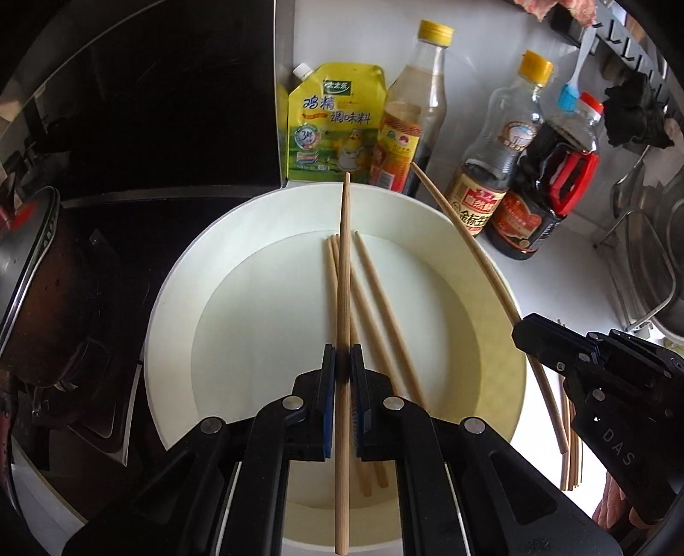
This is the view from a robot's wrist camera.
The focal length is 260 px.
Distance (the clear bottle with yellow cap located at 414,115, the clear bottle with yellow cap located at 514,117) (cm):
9.8
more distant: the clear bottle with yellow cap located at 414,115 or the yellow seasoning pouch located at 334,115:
yellow seasoning pouch
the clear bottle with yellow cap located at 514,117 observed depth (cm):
16.4
